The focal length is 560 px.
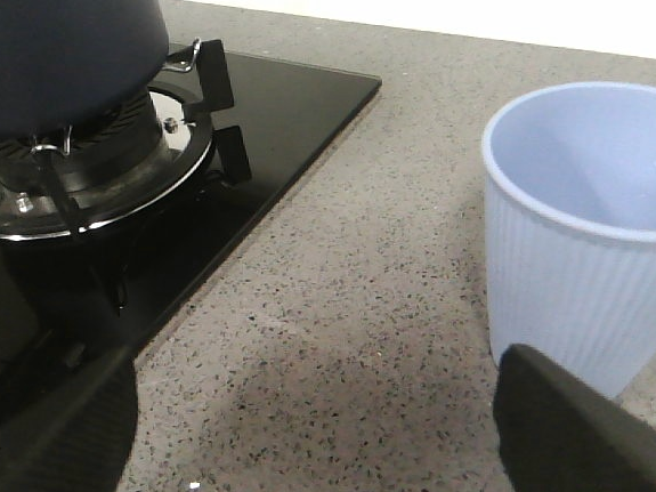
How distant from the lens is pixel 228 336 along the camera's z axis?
269 mm

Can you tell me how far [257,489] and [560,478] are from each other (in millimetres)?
149

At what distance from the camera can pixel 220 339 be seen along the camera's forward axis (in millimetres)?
268

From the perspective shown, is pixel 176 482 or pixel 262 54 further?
pixel 262 54

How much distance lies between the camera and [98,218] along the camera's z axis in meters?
0.320

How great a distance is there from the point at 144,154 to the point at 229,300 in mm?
128

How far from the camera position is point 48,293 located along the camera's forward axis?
0.957 ft

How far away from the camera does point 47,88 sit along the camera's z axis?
0.879ft

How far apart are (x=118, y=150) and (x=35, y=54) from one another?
86mm

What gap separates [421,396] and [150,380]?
0.121 m

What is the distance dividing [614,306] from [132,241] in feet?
0.810

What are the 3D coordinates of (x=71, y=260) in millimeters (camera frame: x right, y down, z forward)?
(-141, 8, 308)

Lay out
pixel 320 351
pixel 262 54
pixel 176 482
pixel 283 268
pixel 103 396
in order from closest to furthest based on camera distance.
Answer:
pixel 103 396, pixel 176 482, pixel 320 351, pixel 283 268, pixel 262 54

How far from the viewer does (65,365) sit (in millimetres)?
257

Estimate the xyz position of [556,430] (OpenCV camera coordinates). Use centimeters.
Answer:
(3.7, 3.0, 9.3)

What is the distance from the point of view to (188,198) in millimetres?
341

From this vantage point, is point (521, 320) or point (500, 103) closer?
point (521, 320)

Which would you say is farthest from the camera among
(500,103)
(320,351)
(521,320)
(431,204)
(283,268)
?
(500,103)

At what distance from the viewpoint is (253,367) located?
0.836 feet

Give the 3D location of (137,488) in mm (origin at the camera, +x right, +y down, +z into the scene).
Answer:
(-74, 94, 220)

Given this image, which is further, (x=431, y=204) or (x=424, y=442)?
(x=431, y=204)

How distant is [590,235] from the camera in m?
0.148

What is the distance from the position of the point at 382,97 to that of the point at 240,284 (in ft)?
0.671
